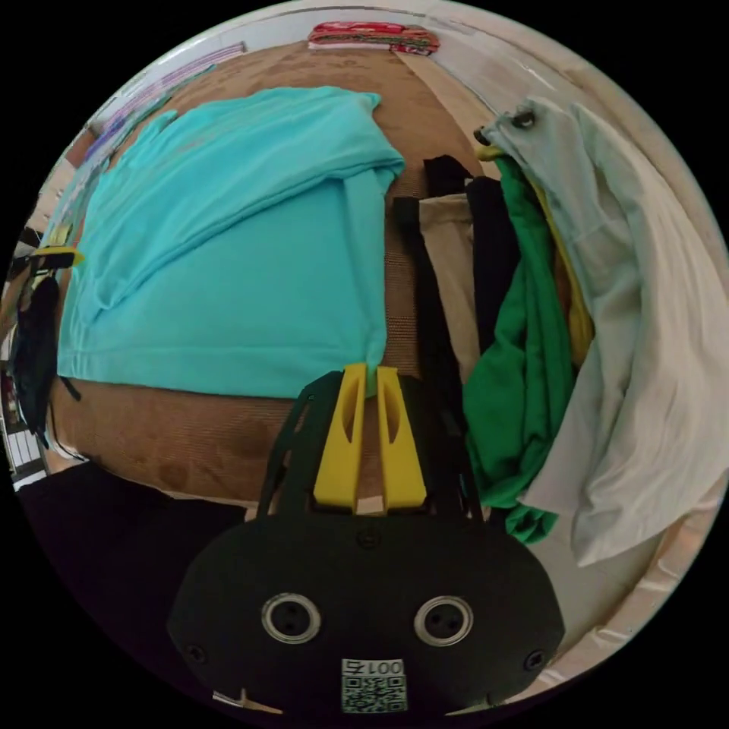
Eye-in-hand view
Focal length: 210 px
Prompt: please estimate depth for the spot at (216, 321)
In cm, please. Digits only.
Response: 16.2

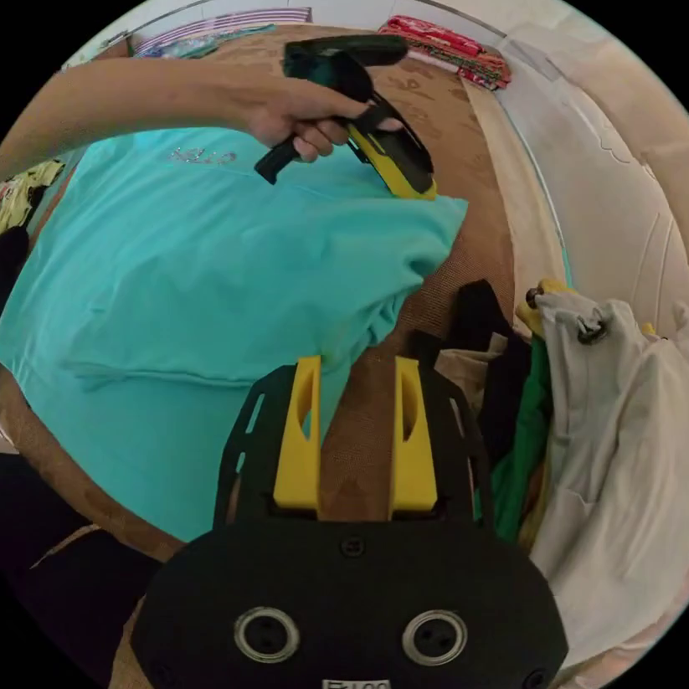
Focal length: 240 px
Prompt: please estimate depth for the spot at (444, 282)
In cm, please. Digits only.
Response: 24.6

